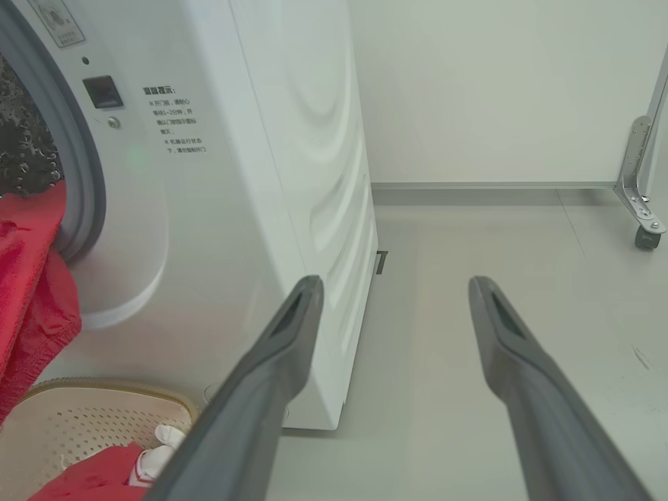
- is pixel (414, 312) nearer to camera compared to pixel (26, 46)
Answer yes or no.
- No.
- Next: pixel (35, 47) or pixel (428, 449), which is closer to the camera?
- Pixel (35, 47).
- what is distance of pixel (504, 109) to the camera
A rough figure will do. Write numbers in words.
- Seven hundred fifty-eight millimetres.
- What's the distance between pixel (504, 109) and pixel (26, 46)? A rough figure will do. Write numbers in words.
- Seven hundred seventy millimetres.
